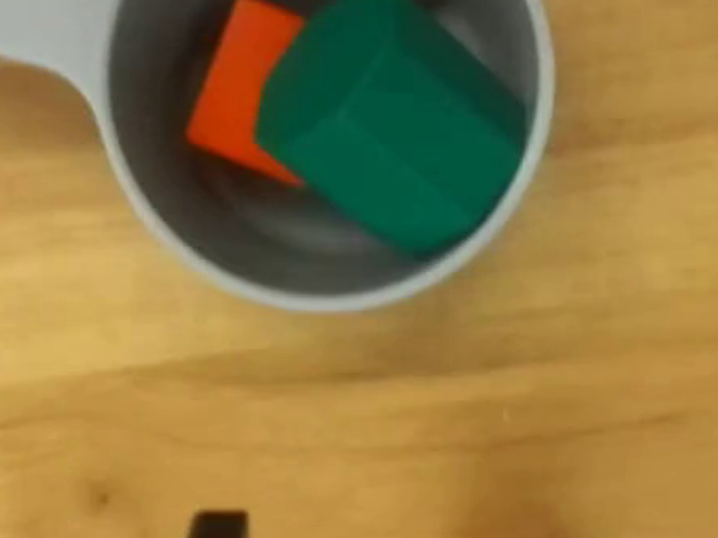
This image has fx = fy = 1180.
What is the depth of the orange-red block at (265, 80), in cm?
23.6
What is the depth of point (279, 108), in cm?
22.1
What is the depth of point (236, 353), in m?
0.29
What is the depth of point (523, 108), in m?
0.23
